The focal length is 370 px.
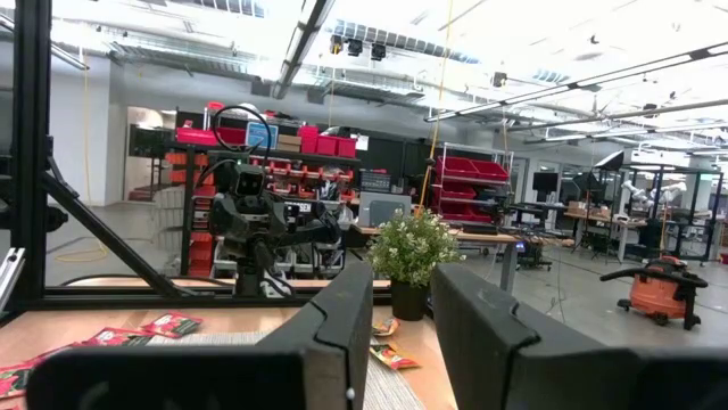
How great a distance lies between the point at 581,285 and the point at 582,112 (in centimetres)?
247.9

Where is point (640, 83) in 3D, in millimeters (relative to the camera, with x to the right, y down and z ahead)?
(3507, -1571, 4704)

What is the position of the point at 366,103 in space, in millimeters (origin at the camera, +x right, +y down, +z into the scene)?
(-14, -1457, 5244)

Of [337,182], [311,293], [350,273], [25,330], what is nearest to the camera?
[350,273]

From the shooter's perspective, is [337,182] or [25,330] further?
[337,182]

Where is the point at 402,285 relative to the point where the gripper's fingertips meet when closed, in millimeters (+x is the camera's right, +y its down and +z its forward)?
(55, 134, 605)

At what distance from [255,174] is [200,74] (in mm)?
5124

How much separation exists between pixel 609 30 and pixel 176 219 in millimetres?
4361

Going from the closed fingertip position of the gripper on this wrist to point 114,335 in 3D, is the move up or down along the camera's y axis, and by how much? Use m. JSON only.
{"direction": "down", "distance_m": 0.171}

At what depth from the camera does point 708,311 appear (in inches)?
147.97

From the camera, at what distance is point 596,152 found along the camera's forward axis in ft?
18.269

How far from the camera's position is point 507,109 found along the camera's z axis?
529.8 centimetres

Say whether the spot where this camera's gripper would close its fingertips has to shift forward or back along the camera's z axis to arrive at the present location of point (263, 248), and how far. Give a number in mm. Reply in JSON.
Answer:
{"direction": "forward", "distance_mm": 586}

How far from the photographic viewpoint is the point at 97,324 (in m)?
0.579

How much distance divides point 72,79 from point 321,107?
10.081 ft

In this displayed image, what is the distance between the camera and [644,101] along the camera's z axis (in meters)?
5.066

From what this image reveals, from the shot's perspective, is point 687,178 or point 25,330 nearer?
point 25,330

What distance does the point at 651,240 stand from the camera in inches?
188.27

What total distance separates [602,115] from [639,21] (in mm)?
1793

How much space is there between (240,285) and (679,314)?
4197 mm

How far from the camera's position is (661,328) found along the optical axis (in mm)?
3161

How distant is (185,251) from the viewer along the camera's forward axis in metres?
2.393

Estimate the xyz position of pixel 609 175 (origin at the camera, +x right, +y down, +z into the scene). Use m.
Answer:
(3.222, -0.403, 4.906)

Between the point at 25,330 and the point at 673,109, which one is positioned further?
the point at 673,109

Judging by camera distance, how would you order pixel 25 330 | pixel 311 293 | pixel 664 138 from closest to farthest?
1. pixel 25 330
2. pixel 311 293
3. pixel 664 138

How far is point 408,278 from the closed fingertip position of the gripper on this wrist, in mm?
578

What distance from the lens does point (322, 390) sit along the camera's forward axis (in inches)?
1.65
